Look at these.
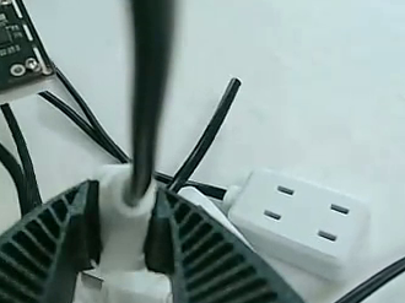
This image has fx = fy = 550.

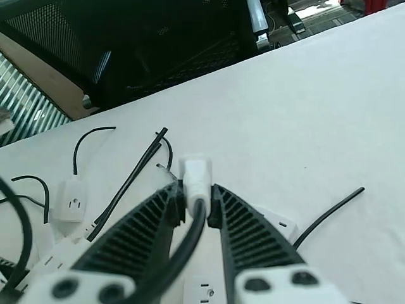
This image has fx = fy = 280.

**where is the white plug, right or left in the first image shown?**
left

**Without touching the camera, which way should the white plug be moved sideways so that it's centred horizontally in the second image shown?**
right

